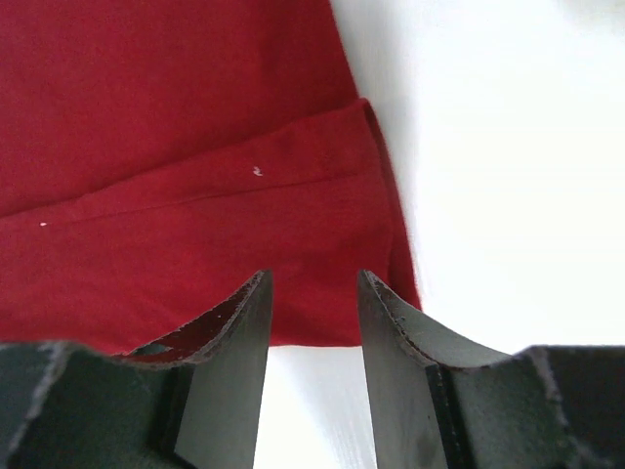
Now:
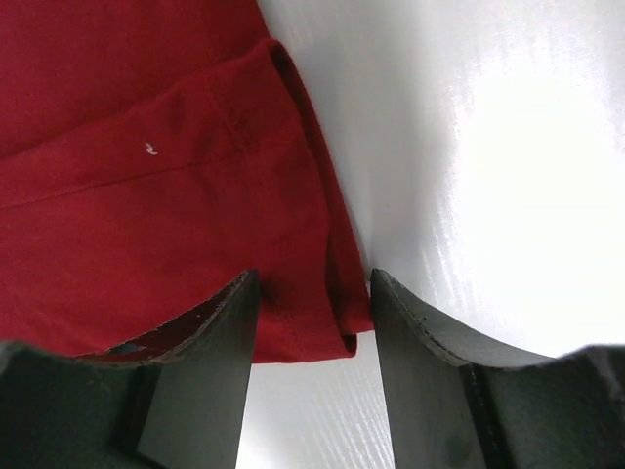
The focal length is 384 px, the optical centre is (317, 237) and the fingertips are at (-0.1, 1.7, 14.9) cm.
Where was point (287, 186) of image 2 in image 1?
[362, 206]
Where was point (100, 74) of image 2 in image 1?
[225, 115]
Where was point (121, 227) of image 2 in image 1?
[224, 230]
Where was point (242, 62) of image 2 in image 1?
[341, 113]
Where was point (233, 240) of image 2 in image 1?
[313, 247]
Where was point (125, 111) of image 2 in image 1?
[243, 143]
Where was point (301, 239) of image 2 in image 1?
[368, 248]
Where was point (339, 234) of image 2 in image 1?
[398, 245]
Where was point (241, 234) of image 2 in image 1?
[320, 242]
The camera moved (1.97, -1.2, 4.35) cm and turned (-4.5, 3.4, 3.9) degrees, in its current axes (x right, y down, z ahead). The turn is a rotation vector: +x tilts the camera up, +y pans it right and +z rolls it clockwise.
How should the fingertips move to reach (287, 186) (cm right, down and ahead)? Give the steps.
In image 1: (362, 206)
Lens distortion: small
Corrected for the turn = (362, 206) rotated by (4.5, -3.4, -3.9) degrees = (336, 173)
Shift in x = 336 - 287 = 49 px
Pixels from centre = 336 - 317 = 19 px
Depth = (focal length · move right - pixels from centre · move ahead) / shift = (384 · 1.97 - 19 · 4.35) / 49 = (756.48 - 82.65) / 49 = 673.83 / 49 = 13.8 cm
Right of the camera = (x - centre x) · depth / focal length = (287 - 317) · 13.8 / 384 = -1.1 cm
Down from the camera = (y - centre y) · depth / focal length = (186 - 237) · 13.8 / 384 = -1.8 cm
Offset = (right, down, depth) - fingertips = (-1.1, -1.8, 13.8) - (-0.1, 1.7, 14.9) = (-1.0, -3.5, -1.1) cm
Is that point where the fingertips would close? no
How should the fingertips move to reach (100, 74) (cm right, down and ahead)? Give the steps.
In image 1: (225, 115)
Lens distortion: small
Corrected for the turn = (225, 115) rotated by (4.5, -3.4, -3.9) degrees = (188, 86)
Shift in x = 188 - 100 = 88 px
Pixels from centre = 188 - 317 = -129 px
Depth = (focal length · move right - pixels from centre · move ahead) / shift = (384 · 1.97 - (-129) · 4.35) / 88 = (756.48 - (-561.15)) / 88 = 1317.63 / 88 = 15.0 cm
Right of the camera ≈ -8.6 cm
Down from the camera ≈ -6.5 cm
Offset = (right, down, depth) - fingertips = (-8.6, -6.5, 15.0) - (-0.1, 1.7, 14.9) = (-8.5, -8.2, 0.1) cm
Is that point where the fingertips would close? no
